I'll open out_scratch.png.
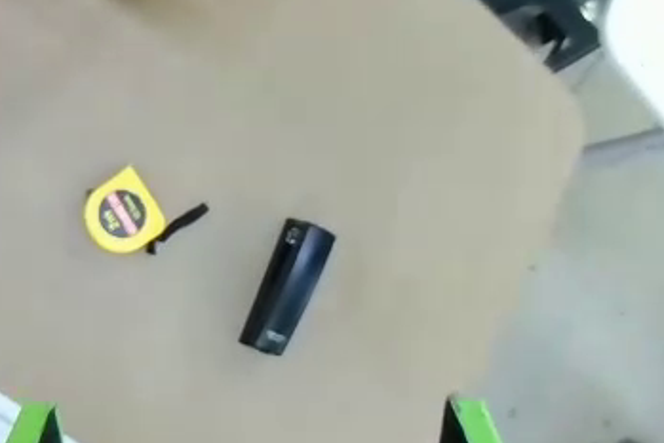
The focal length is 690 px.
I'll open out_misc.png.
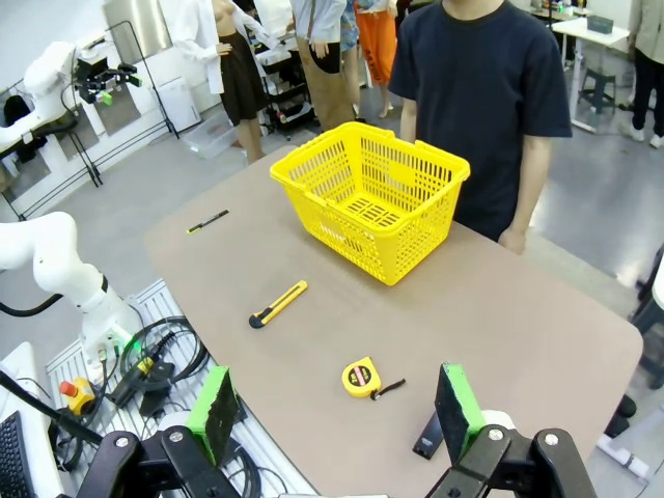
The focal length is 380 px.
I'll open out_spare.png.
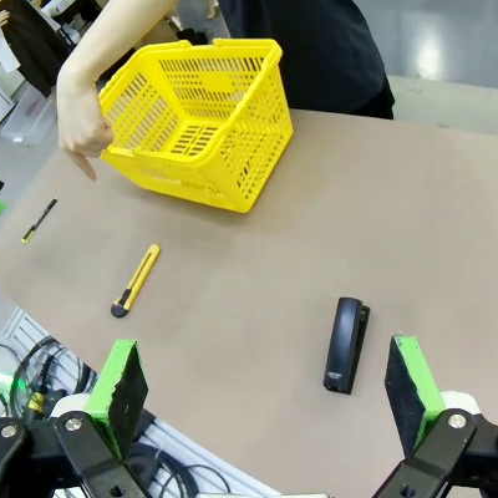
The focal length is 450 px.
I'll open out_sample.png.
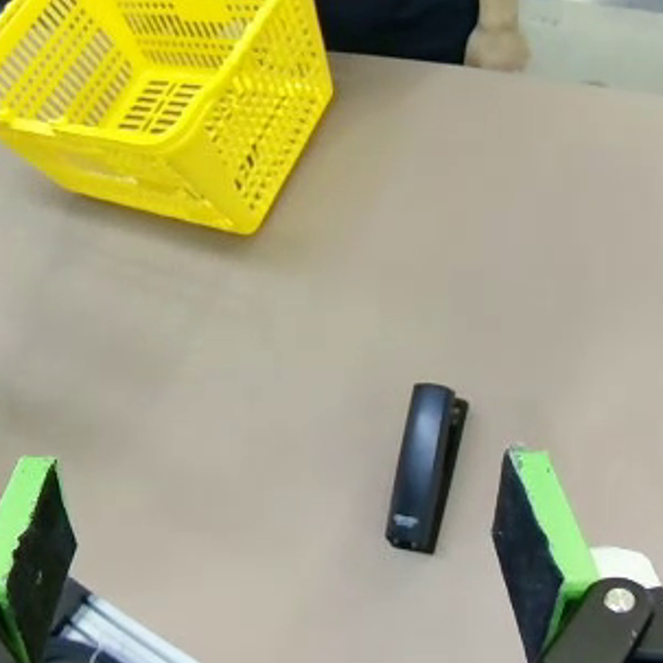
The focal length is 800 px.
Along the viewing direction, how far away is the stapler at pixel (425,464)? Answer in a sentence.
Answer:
The stapler at pixel (425,464) is at a depth of 20.6 inches.
